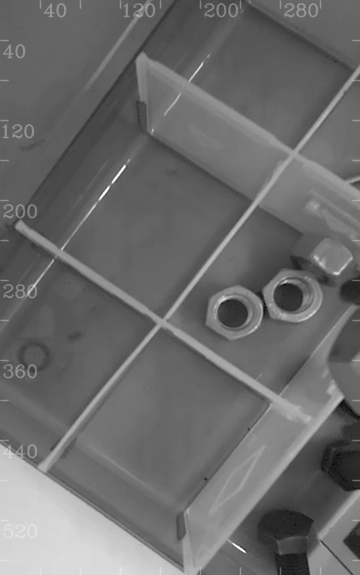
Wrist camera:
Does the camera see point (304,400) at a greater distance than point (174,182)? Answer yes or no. No
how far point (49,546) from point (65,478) Roughly 0.072 m
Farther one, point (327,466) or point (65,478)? Point (327,466)
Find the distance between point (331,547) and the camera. Roughly 0.197 m
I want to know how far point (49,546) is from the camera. Roughly 0.201 m
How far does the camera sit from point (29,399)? Roughly 0.207 m
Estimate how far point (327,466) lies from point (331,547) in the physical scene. Roughly 0.038 m
